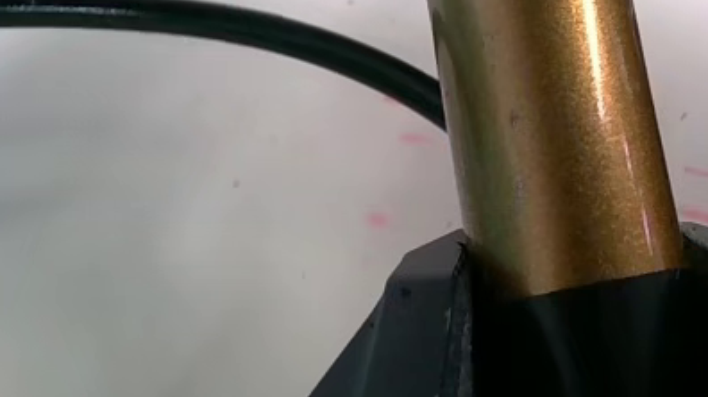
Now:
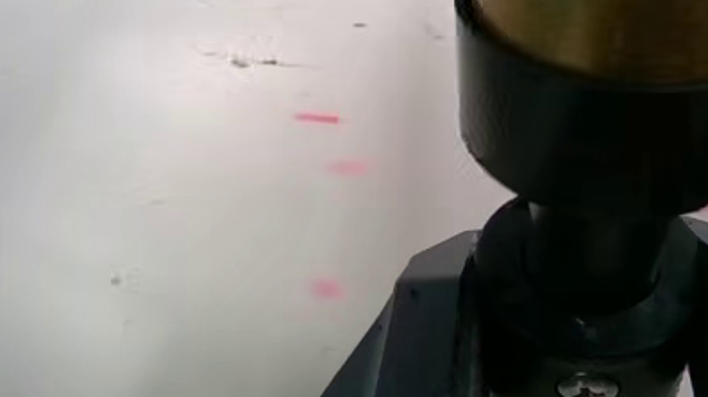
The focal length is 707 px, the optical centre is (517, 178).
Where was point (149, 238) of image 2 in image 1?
[252, 158]
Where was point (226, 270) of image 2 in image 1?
[298, 186]
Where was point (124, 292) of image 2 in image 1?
[227, 188]
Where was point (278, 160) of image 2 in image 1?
[355, 122]
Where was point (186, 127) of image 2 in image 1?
[296, 91]
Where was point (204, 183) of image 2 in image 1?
[298, 129]
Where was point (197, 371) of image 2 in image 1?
[263, 244]
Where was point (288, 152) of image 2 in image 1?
[364, 118]
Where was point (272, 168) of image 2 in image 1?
[349, 127]
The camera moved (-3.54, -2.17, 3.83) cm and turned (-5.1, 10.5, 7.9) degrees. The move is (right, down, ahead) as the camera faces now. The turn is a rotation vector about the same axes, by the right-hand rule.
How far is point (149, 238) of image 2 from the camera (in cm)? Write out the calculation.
Same point in image 1: (252, 158)
Lens distortion: small
Without the rotation = (252, 158) rotated by (5.1, -10.5, -7.9) degrees = (85, 140)
Parallax in y = 140 − 238 = -98 px
Pixels from centre = 140 − 178 = -38 px
Depth = (focal length × move down − pixels from centre × move ahead) ÷ parallax = (707 × (-2.17) − (-38) × 3.83) ÷ (-98) = (-1534.19 − (-145.54)) ÷ (-98) = -1388.65 ÷ (-98) = 14.2 cm
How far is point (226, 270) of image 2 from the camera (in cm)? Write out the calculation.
Same point in image 1: (298, 186)
Lens distortion: small
Without the rotation = (298, 186) rotated by (5.1, -10.5, -7.9) degrees = (145, 163)
Parallax in y = 163 − 270 = -107 px
Pixels from centre = 163 − 178 = -15 px
Depth = (focal length × move down − pixels from centre × move ahead) ÷ parallax = (707 × (-2.17) − (-15) × 3.83) ÷ (-107) = (-1534.19 − (-57.45)) ÷ (-107) = -1476.74 ÷ (-107) = 13.8 cm
